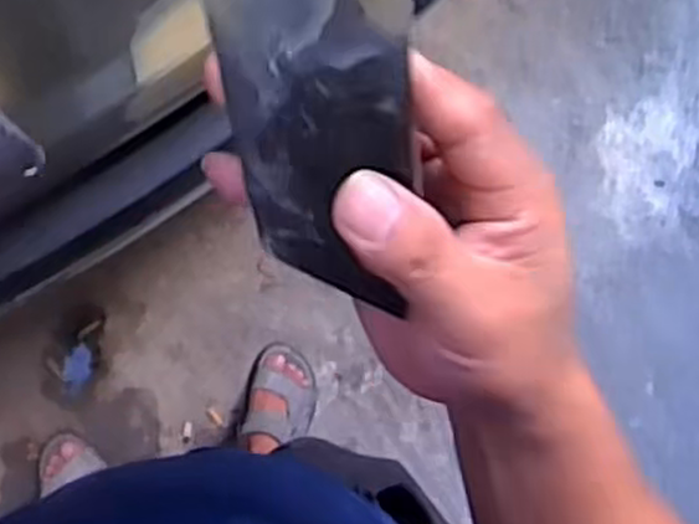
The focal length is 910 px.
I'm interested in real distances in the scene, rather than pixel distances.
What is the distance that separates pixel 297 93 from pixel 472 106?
0.167 feet

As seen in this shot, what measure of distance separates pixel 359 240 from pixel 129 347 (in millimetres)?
1143

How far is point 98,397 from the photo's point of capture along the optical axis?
1.33m

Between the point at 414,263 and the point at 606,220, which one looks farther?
the point at 606,220

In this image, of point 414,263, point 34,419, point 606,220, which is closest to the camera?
point 414,263

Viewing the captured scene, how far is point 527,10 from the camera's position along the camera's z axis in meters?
1.59

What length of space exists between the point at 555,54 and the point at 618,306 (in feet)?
1.40

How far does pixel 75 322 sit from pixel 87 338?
0.101 ft

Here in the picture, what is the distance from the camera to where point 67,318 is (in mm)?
1307

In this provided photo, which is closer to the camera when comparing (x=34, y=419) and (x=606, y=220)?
(x=34, y=419)

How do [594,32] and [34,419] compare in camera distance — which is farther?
[594,32]

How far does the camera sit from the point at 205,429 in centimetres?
136.9

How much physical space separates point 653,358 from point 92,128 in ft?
3.73

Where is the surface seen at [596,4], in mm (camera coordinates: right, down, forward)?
(394, -412, 1608)

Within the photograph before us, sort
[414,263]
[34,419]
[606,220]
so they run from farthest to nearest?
1. [606,220]
2. [34,419]
3. [414,263]

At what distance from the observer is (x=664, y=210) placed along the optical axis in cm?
158.3

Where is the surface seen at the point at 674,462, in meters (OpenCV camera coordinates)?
(0.501, 0.316, 1.458)

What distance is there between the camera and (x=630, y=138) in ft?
5.20

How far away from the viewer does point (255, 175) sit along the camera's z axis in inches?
12.47

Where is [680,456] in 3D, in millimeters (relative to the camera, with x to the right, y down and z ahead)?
(510, 306, 1460)

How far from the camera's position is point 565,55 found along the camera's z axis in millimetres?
1590

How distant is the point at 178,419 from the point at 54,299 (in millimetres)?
260

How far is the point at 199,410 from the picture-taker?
4.495ft
